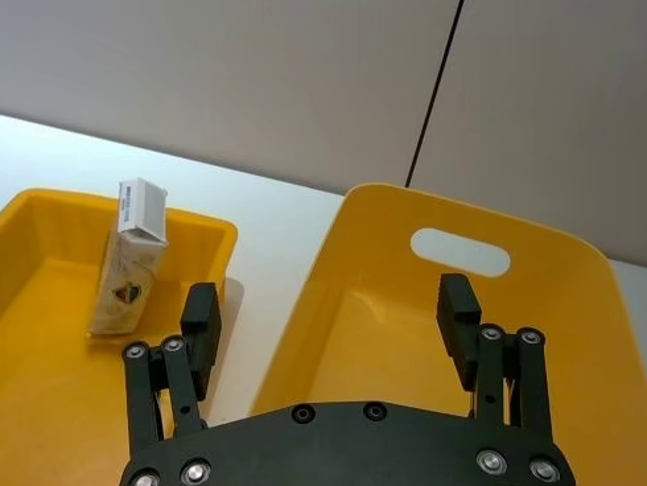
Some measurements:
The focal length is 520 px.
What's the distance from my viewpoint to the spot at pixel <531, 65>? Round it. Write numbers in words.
eighteen inches
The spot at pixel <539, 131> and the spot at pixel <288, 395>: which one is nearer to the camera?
the spot at pixel <288, 395>
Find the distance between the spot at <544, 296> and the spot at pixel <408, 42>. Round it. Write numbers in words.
ten inches
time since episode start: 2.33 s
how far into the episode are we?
2.33 s in
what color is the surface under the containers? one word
White
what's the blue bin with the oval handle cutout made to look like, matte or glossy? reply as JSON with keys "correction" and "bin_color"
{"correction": "the bin with the handle cutout isn't blue", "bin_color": "yellow"}
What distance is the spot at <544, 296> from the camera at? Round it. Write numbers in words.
seventeen inches
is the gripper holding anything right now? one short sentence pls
No, the jaws are open and empty.
